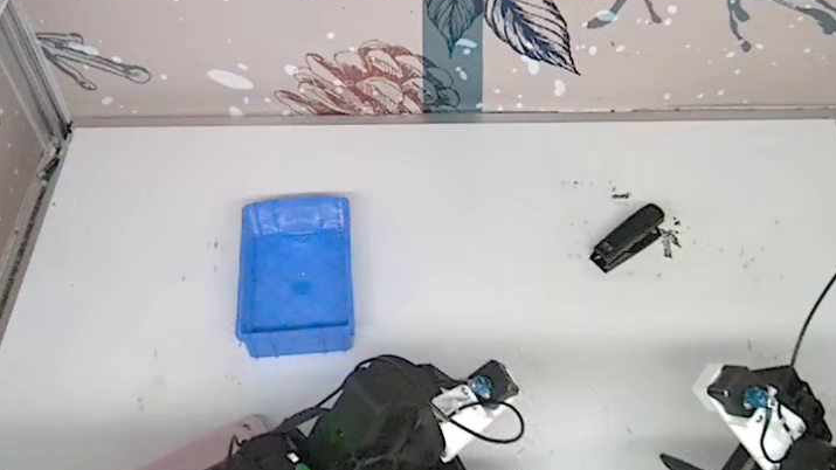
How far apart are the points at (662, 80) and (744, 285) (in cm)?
33.4
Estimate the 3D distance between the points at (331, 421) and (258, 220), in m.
0.475
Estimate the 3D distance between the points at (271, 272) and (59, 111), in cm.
44.5
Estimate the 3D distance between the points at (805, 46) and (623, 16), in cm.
26.3
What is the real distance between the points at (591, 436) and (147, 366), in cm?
51.1
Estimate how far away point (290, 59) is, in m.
1.210
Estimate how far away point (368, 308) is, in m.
1.028
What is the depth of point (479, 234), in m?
1.099
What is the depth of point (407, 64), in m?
1.213
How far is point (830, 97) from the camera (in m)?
1.258
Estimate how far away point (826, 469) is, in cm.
65.6
